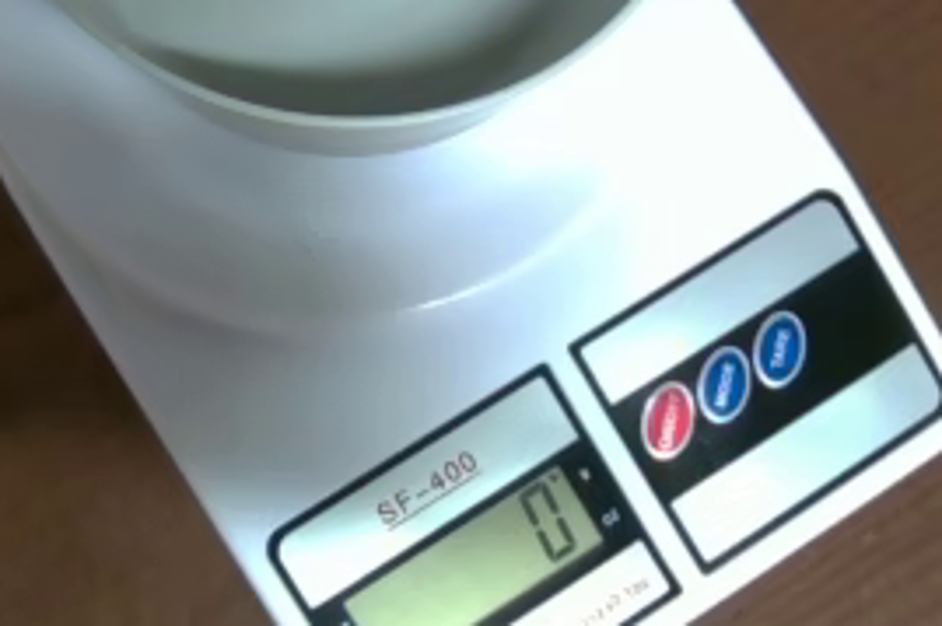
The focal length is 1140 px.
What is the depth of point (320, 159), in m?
0.214
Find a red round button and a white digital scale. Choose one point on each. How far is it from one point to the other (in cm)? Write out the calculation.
Red round button: at (670, 414), depth ≈ 23.5 cm
White digital scale: at (530, 361), depth ≈ 23.2 cm
Gap across the image ≈ 3.1 cm
Depth gap = 23.5 - 23.2 = 0.3 cm
Distance = sqrt(gap across the image^2 + depth gap^2) = sqrt(3.1^2 + 0.3^2) = 3.1 cm
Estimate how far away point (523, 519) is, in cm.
23.0
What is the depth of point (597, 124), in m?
0.229
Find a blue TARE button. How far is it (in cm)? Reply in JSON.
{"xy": [782, 344], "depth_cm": 23.9}
